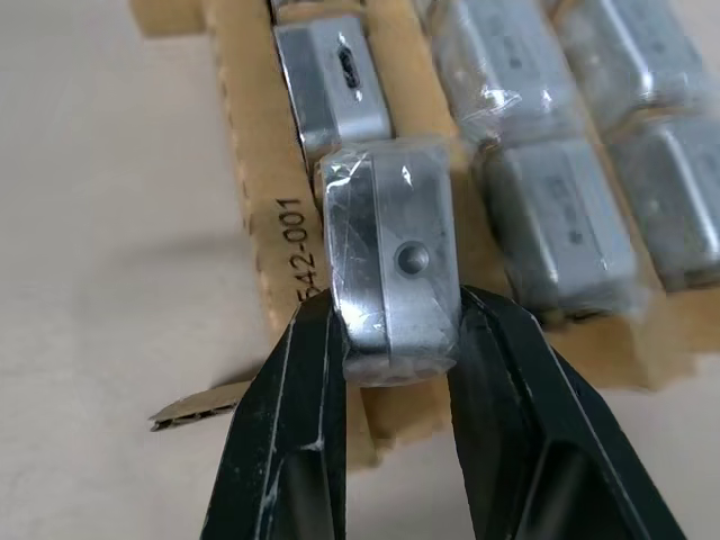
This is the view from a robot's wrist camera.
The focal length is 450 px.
camera range to the surface at (225, 275) - 14.0 centimeters
farther target (the surface at (123, 279), the surface at (403, 188)) - the surface at (123, 279)
deeper object, the surface at (656, 44) vs the surface at (365, 210) - the surface at (656, 44)
the surface at (228, 116) camera range - 12.1 centimeters
line length the surface at (460, 84) to the surface at (225, 275) - 9.0 centimeters
estimated depth of the surface at (460, 84) - 12.5 centimeters
real distance the surface at (656, 44) to the surface at (123, 279) - 17.4 centimeters
